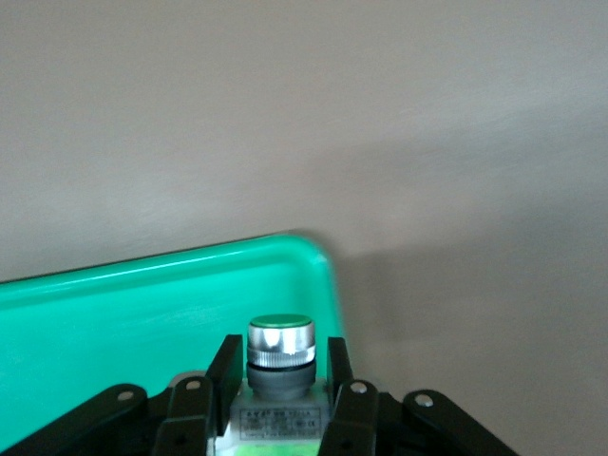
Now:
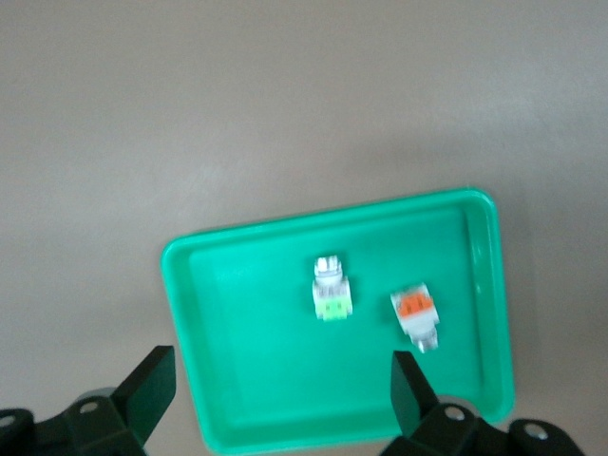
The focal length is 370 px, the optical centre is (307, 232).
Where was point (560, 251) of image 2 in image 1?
[435, 327]
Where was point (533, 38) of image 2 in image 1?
[371, 14]
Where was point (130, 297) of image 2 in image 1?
out of view
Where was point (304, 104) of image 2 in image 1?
[41, 115]
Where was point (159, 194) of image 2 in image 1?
out of view
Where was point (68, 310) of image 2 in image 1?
out of view
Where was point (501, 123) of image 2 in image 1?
[333, 139]
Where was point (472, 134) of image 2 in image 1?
[291, 156]
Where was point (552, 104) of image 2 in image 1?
[407, 112]
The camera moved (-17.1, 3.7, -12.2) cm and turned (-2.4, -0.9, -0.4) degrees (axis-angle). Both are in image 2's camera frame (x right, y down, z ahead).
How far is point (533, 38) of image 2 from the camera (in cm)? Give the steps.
Match in image 1: (371, 14)
Lens distortion: small
Corrected for the turn = (371, 14) rotated by (2.4, 0.9, 0.4) degrees = (380, -8)
Parallax in x = 380 − 533 = -153 px
Pixels from centre = 380 − 307 = 73 px
Depth = (focal length × move right − pixels from centre × move ahead) ÷ parallax = (370 × (-17.1) − 73 × (-12.2)) ÷ (-153) = (-6327 − (-890.6)) ÷ (-153) = -5436.4 ÷ (-153) = 35.5 cm
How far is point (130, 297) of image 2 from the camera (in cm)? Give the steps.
Match in image 1: out of view, so can't triangulate
Depth ≈ 40.3 cm
